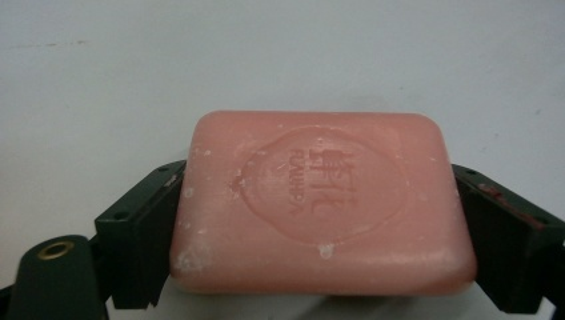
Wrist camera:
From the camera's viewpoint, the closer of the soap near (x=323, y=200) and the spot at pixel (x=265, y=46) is the soap near (x=323, y=200).
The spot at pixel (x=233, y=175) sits 2.7 inches from the camera.
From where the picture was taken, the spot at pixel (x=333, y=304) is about 3.3 inches away.
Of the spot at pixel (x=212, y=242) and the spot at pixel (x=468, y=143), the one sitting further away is the spot at pixel (x=468, y=143).
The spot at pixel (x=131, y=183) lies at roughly 4.2 inches from the camera.
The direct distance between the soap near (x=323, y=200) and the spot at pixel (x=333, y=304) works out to 1.5 inches.
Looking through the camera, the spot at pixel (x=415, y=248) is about 2.5 inches away.
